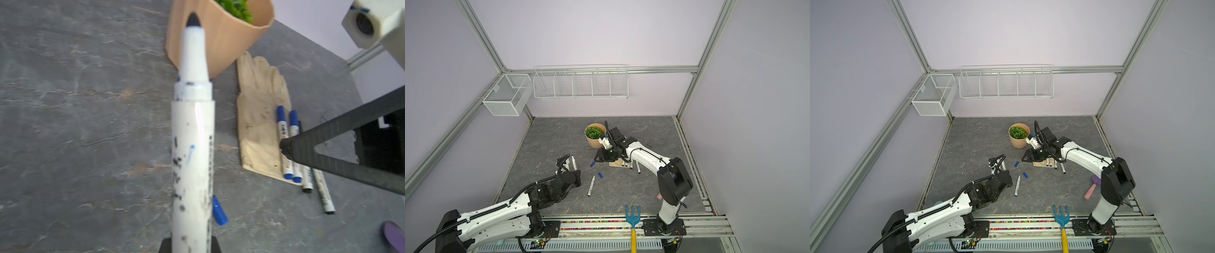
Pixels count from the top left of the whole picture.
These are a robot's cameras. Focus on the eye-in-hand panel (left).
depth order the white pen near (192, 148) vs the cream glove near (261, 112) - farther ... The cream glove
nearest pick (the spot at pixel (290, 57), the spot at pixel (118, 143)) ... The spot at pixel (118, 143)
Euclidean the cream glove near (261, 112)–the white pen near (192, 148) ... 33.5cm
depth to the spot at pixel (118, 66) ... 27.4cm
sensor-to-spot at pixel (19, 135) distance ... 18.2cm
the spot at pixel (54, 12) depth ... 26.0cm
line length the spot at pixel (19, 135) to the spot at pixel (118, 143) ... 9.7cm
